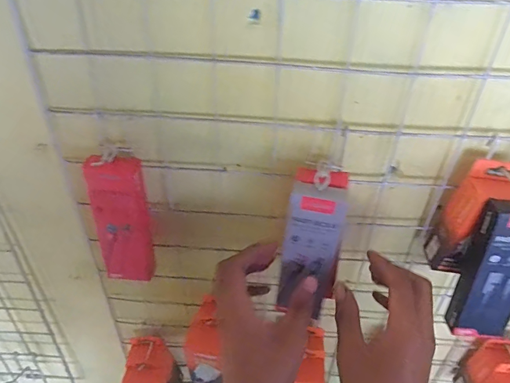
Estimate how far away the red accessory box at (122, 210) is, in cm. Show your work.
Edges: (115, 157), (136, 280)
Actual size ≈ 13.5 cm
Size in pixels = √((136 − 115)² + (280 − 157)²) = 125 px
Focal length ≈ 390 px
Distance from the camera = focal length × actual size / size in pixels = 390 × 13.5 / 125 = 42.1 cm
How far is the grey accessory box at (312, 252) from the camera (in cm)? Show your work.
Edges: (334, 171), (312, 318)
Actual size ≈ 14.7 cm
Size in pixels = √((334 − 312)² + (318 − 171)²) = 149 px
Distance from the camera = focal length × actual size / size in pixels = 390 × 14.7 / 149 = 38.5 cm
